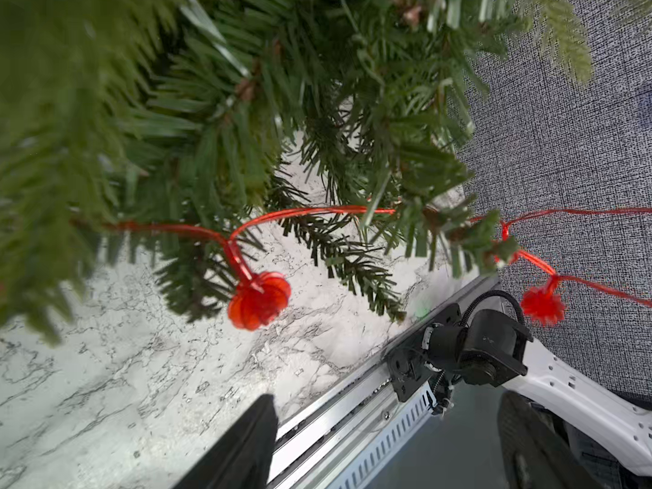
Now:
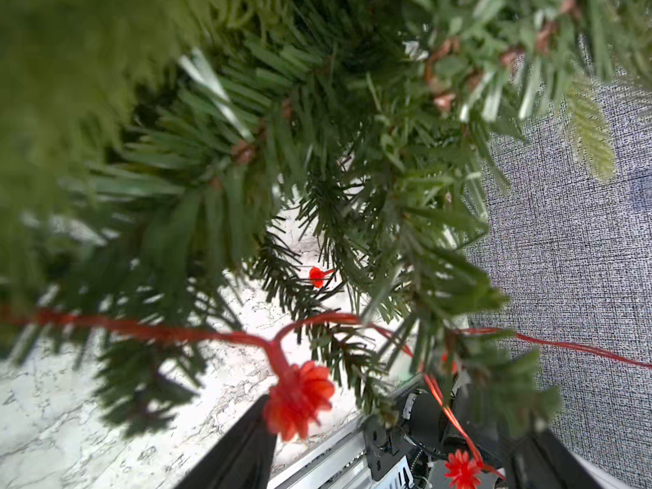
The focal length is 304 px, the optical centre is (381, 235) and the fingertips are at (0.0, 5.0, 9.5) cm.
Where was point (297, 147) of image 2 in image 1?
[291, 80]
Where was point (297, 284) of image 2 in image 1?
[309, 219]
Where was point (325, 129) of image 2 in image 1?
[313, 63]
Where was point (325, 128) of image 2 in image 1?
[314, 61]
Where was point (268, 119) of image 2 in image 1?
[261, 56]
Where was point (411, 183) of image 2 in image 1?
[391, 95]
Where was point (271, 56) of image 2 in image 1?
out of view
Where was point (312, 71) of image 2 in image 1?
[295, 7]
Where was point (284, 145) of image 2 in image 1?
[278, 78]
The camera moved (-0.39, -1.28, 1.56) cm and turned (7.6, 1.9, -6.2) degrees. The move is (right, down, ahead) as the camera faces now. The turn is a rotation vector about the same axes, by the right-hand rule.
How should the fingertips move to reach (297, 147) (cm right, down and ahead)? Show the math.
Match in image 1: (291, 80)
Lens distortion: small, but non-square pixels can throw off triangulation
Depth ≈ 8.8 cm
Right of the camera ≈ -2.4 cm
Down from the camera ≈ -2.4 cm
From the fingertips = (right, down, depth) − fingertips = (-2.4, -2.4, 8.8) − (0.0, 5.0, 9.5) = (-2.4, -7.4, -0.7) cm
Is that point where the fingertips would close? no
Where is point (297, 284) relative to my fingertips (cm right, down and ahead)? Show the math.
Match in image 1: (309, 219)
Lens distortion: small, but non-square pixels can throw off triangulation
Depth ≈ 13.4 cm
Right of the camera ≈ -3.7 cm
Down from the camera ≈ 2.0 cm
From the fingertips = (right, down, depth) − fingertips = (-3.7, 2.0, 13.4) − (0.0, 5.0, 9.5) = (-3.7, -3.0, 3.9) cm
Is that point where the fingertips would close? no
